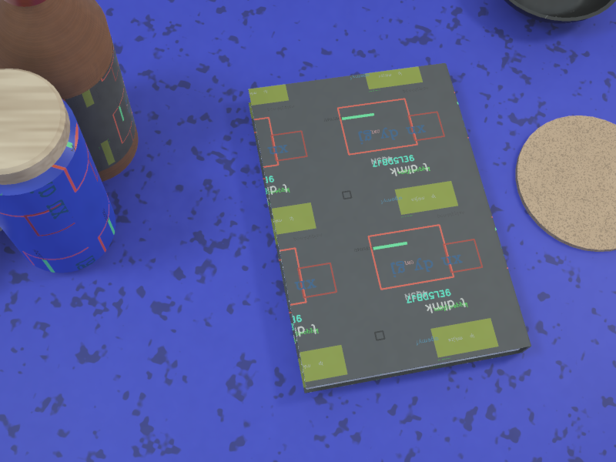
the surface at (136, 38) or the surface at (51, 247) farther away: The surface at (136, 38)
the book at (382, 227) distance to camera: 20.0 in
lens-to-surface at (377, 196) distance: 20.3 in
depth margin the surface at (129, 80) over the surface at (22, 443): 3.7 in
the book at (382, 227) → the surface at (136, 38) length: 9.0 in
